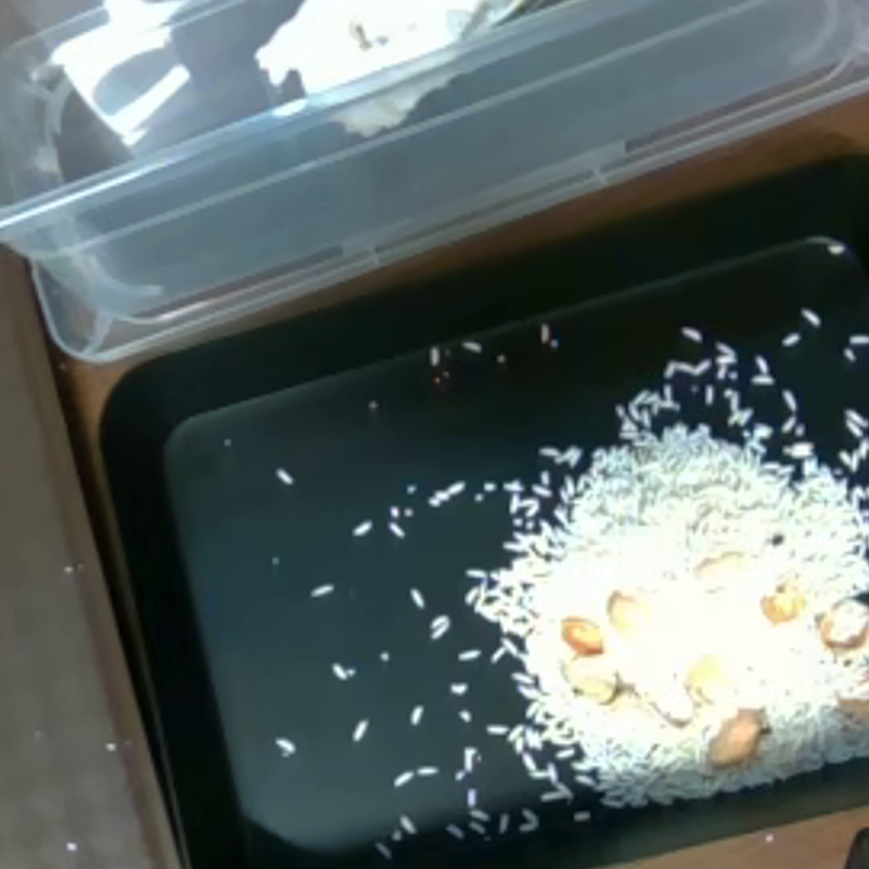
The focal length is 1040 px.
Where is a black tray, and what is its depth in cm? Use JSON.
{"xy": [825, 238], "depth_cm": 34.2}
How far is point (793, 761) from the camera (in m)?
0.32
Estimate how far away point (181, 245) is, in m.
0.34
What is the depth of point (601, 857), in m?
0.32
